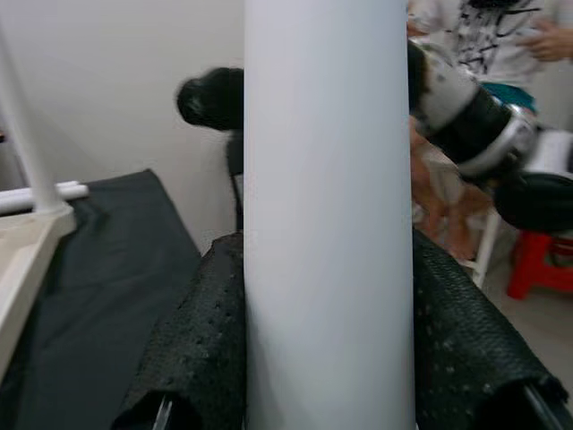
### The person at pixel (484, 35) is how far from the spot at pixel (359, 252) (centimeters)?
The distance separating the spot at pixel (359, 252) and the person at pixel (484, 35) is roughly 114.1 cm.

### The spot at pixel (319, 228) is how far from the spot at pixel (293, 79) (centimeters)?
The distance separating the spot at pixel (293, 79) and the spot at pixel (319, 228) is roughly 2.8 cm.

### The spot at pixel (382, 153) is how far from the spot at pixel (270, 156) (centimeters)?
The distance separating the spot at pixel (270, 156) and the spot at pixel (382, 153) is roughly 2.1 cm.

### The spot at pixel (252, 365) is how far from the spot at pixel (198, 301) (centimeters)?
The distance separating the spot at pixel (198, 301) and the spot at pixel (252, 365) is roughly 1.7 cm.

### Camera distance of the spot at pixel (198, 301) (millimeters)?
Measured from the camera, the spot at pixel (198, 301) is 66 mm away.

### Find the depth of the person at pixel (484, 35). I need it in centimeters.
Along the camera's viewing axis, the person at pixel (484, 35) is 96.6 cm out.

